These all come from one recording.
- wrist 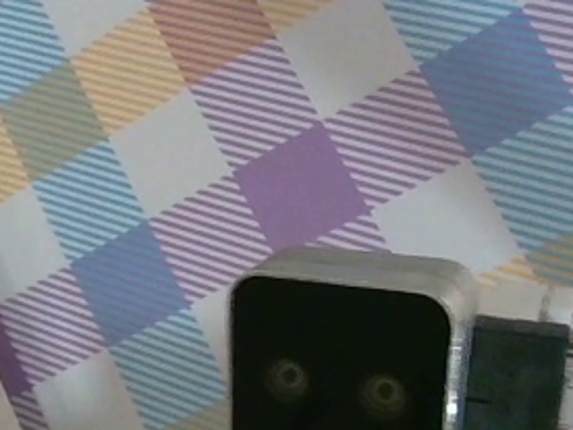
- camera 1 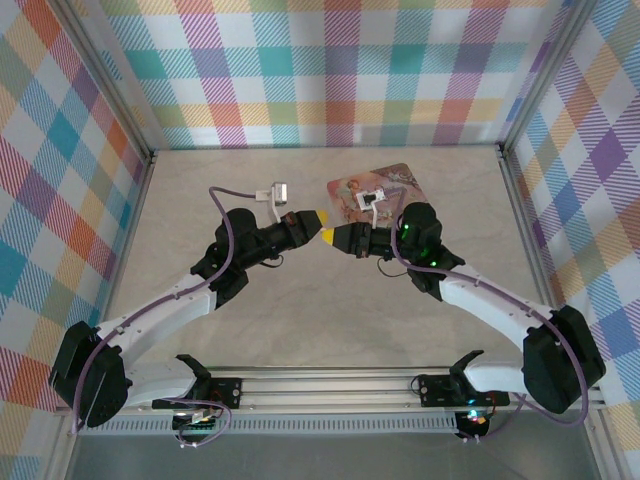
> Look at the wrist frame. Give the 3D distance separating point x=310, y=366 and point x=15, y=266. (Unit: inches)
26.2 inches
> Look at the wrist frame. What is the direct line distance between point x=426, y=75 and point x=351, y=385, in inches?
23.5 inches
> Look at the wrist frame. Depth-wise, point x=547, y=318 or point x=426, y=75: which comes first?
point x=547, y=318
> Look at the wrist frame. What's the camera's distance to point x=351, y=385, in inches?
5.9 inches
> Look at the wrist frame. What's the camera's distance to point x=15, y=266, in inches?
30.0 inches
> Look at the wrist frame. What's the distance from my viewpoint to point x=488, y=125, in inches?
27.9 inches
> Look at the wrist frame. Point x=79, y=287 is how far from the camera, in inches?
29.5 inches
